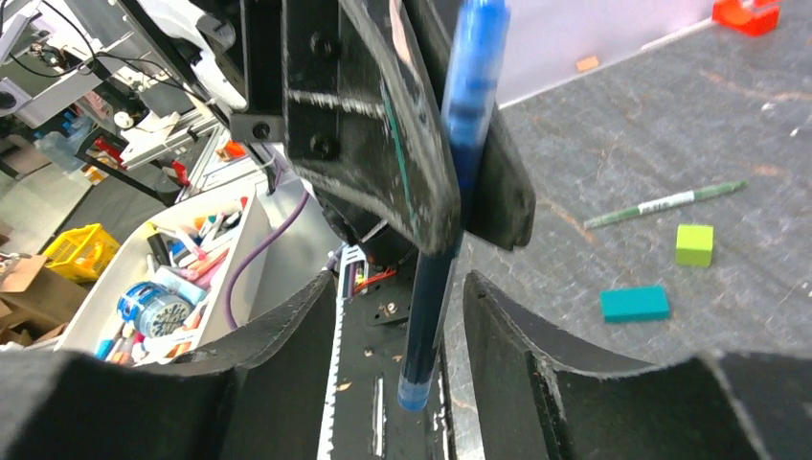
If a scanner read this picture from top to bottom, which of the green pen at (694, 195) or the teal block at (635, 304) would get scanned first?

the green pen

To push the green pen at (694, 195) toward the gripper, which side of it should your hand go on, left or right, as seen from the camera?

right

